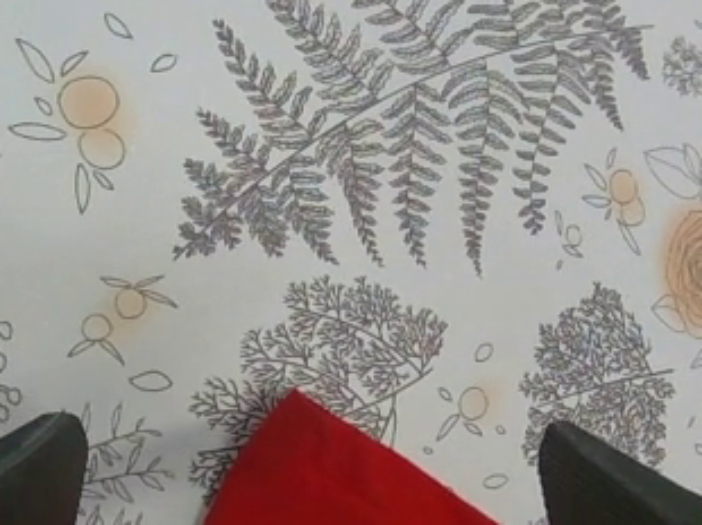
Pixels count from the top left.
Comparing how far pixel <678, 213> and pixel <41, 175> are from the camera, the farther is pixel <678, 213>.
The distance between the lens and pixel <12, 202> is 179 millimeters.
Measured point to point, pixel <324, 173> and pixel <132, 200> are 48 millimeters apart.
